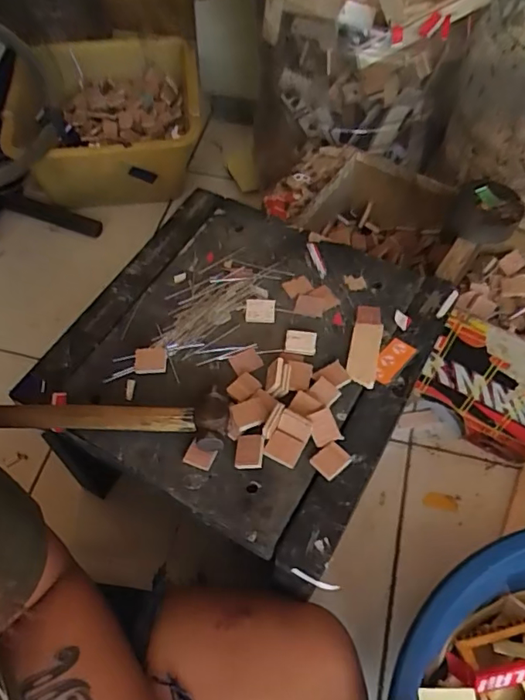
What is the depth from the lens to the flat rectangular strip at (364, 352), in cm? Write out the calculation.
Edges: (371, 306), (359, 384)
True span across the line of sight ≈ 6.4 cm
Span in the image = √((371 - 359)² + (384 - 306)²) = 79 px
Focal length ≈ 520 px
Distance from the camera = focal length · true span / span in the image = 520 · 6.4 / 79 = 42.1 cm
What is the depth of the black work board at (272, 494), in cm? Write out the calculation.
Edges: (13, 387), (336, 547)
True span across the line of sight ≈ 29.6 cm
Span in the image = √((336 - 13)² + (547 - 387)²) = 360 px
Distance from the camera = focal length · true span / span in the image = 520 · 29.6 / 360 = 42.8 cm
